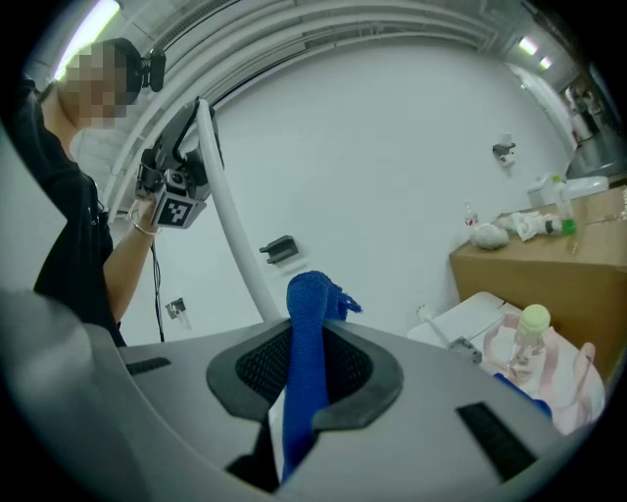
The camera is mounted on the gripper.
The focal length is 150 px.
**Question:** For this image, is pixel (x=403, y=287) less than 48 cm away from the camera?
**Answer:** nope

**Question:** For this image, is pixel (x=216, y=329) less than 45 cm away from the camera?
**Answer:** nope

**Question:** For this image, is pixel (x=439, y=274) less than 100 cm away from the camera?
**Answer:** yep

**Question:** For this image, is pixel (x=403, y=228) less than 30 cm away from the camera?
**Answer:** nope

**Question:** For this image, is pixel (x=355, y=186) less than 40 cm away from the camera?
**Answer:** nope

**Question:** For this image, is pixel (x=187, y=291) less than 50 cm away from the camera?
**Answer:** nope

